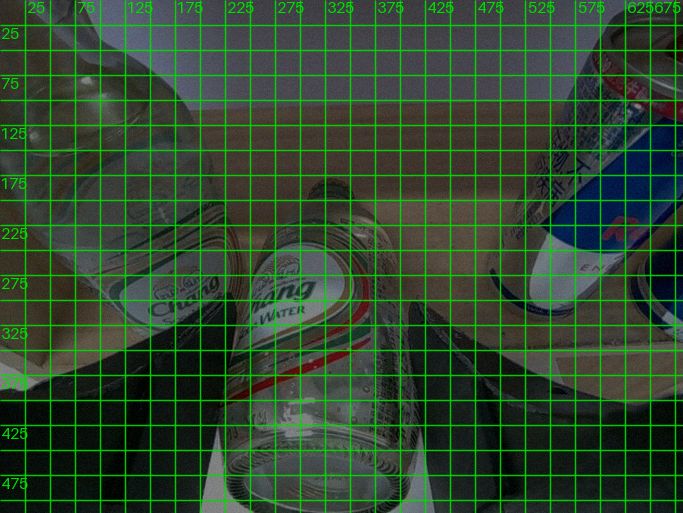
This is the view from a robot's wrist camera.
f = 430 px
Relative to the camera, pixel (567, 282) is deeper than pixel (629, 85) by 7 centimeters.
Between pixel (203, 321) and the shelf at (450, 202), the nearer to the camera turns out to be pixel (203, 321).
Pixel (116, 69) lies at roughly 13 centimeters from the camera.
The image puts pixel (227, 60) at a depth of 33 centimeters.
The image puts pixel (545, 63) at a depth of 34 centimeters.
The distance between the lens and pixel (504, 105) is 33 centimeters.
